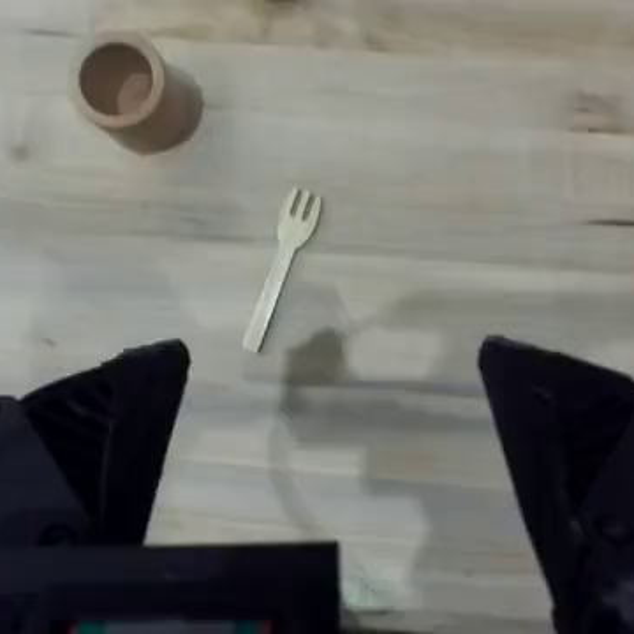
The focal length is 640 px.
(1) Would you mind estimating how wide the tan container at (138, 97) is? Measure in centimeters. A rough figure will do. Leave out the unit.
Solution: 5
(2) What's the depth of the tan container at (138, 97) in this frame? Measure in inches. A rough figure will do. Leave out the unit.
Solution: 16
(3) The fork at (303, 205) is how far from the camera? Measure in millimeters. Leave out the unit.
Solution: 422
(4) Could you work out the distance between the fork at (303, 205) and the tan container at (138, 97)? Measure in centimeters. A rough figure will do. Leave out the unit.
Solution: 13
